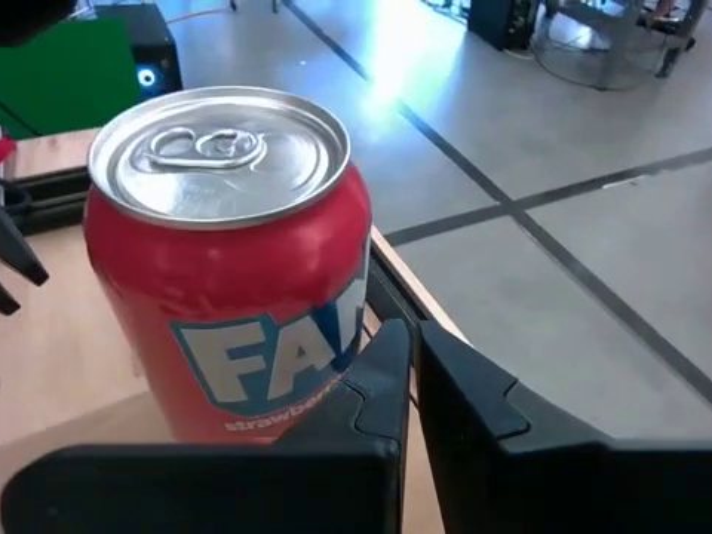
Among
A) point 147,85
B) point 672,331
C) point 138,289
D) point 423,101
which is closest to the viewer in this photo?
point 138,289

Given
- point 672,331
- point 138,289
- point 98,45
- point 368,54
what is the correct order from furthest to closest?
point 368,54
point 672,331
point 98,45
point 138,289

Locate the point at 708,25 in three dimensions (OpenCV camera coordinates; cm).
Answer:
(275.2, -188.2, 362.3)

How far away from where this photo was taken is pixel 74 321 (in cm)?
40.1

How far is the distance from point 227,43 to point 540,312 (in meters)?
2.633

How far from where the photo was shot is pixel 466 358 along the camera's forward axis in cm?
8.4

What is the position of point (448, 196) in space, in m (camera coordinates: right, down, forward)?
(0.381, -0.288, 1.969)

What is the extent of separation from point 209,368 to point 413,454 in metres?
0.262

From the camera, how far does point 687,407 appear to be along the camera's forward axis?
1294 mm

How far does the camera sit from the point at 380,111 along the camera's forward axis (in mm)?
2496

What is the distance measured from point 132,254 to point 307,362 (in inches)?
1.68

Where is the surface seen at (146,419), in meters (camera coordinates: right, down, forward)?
(-0.146, 0.106, 0.343)

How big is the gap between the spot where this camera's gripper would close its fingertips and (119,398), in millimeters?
316

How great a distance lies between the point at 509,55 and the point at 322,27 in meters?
1.297

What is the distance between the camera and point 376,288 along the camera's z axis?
43.4cm

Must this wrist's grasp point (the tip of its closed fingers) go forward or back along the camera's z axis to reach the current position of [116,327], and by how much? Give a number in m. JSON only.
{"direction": "forward", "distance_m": 0.290}

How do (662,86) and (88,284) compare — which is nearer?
(88,284)

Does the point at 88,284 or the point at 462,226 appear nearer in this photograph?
the point at 88,284

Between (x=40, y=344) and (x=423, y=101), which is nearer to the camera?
(x=40, y=344)

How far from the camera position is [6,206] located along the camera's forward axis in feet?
1.516

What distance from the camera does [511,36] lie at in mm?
3205

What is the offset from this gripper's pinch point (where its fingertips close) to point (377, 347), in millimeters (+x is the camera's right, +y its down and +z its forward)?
(-11, -3, -19)

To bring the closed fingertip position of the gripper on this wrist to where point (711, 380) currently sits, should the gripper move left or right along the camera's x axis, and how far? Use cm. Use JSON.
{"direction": "right", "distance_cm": 102.0}

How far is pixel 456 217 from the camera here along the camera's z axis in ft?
6.142

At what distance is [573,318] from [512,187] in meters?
0.717

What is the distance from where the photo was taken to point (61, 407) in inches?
13.66

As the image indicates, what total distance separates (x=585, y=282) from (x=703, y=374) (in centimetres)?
43.8
